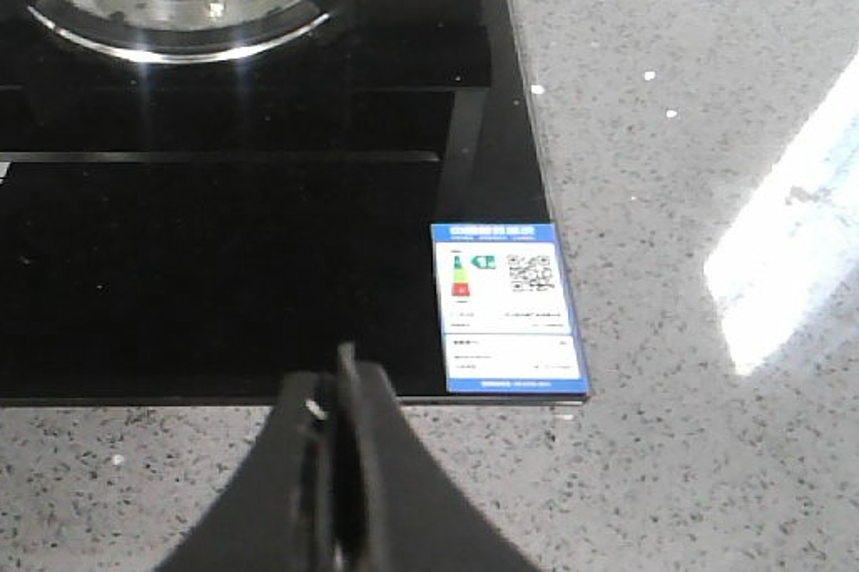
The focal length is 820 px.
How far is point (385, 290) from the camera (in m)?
0.291
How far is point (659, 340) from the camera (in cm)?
29.0
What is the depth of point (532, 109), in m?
0.342
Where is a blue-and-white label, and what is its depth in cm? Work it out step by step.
Pixel: (508, 308)
Edges: (438, 317), (571, 304)
Size in pixels = √((571 − 438)² + (317 − 304)²) = 134 px
Real size ≈ 4.7 cm
Depth = focal length × real size / size in pixels = 820 × 4.7 / 134 = 28.8 cm
